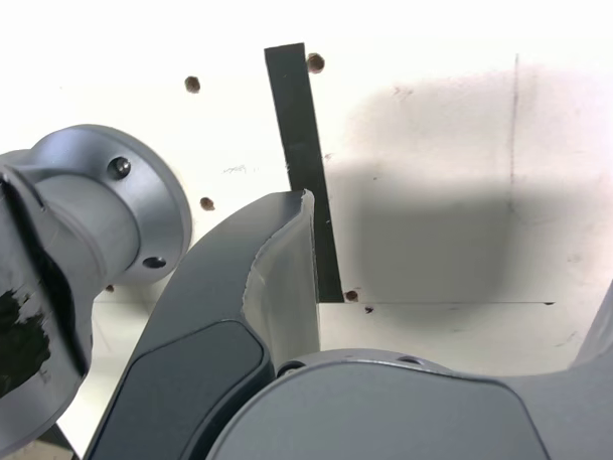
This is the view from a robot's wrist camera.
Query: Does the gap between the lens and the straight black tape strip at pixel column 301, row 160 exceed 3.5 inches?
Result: Yep
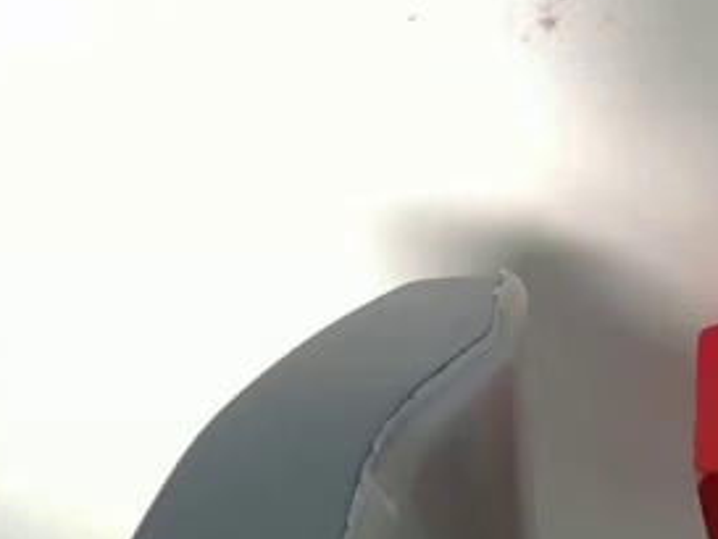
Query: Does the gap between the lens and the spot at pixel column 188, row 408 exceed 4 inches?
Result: Yep
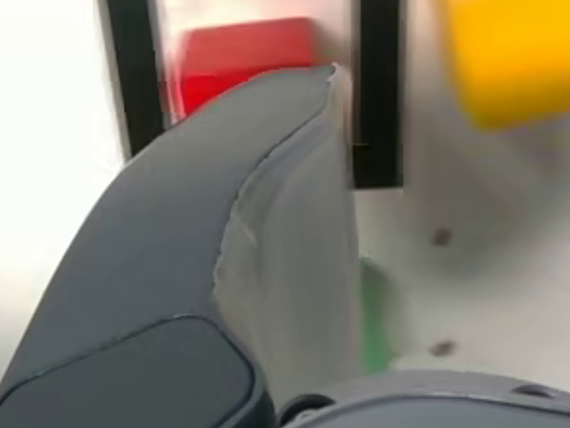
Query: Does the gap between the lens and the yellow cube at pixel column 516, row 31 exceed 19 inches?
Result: Nope
